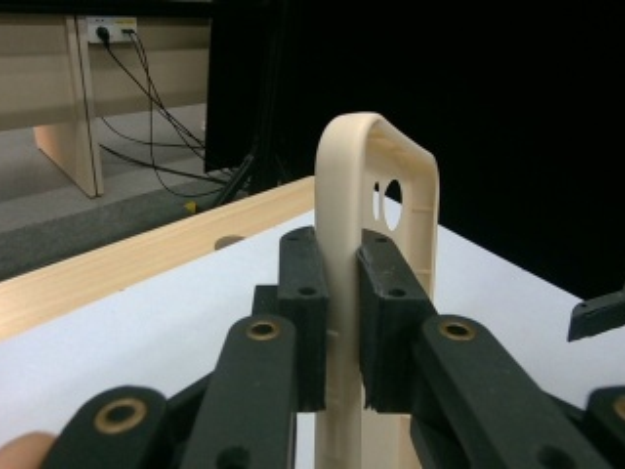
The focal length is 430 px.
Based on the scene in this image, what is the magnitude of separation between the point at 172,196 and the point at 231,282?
146.0cm

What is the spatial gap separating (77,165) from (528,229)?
1.617 metres

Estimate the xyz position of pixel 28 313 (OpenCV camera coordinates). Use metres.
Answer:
(-0.262, 0.073, 0.380)

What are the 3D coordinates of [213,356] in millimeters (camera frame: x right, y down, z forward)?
(-83, 103, 353)

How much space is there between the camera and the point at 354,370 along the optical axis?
0.097 metres

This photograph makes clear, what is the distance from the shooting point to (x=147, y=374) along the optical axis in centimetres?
32.7

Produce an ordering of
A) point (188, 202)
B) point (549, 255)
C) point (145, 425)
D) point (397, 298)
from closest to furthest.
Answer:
1. point (145, 425)
2. point (397, 298)
3. point (549, 255)
4. point (188, 202)

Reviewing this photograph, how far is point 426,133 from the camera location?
1144 millimetres

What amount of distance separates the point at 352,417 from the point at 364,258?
0.037m

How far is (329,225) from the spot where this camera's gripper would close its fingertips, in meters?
0.014

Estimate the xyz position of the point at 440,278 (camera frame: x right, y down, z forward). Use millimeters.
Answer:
(147, 51, 493)

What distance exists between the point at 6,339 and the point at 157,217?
137.0 centimetres

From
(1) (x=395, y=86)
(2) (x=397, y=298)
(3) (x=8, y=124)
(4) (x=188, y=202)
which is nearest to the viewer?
(2) (x=397, y=298)

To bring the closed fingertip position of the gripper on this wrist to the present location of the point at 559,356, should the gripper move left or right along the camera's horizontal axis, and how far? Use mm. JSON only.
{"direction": "right", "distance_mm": 235}

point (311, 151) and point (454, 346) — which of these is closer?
point (454, 346)

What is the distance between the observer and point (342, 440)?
3.86 inches

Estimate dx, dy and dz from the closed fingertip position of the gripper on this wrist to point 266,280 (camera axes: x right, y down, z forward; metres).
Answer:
(-0.054, 0.041, 0.330)

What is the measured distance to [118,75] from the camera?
1488mm

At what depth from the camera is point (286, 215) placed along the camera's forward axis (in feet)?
1.942

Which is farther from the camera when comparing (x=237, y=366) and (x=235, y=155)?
(x=235, y=155)

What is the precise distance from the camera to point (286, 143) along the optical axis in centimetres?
151.3

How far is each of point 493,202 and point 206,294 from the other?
0.877 meters

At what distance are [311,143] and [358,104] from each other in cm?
23.9

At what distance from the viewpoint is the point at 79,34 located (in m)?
1.328

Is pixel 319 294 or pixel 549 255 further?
pixel 549 255

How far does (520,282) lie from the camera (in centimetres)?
50.9

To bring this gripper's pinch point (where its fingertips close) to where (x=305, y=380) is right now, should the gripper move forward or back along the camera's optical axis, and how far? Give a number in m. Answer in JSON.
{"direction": "back", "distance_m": 0.033}
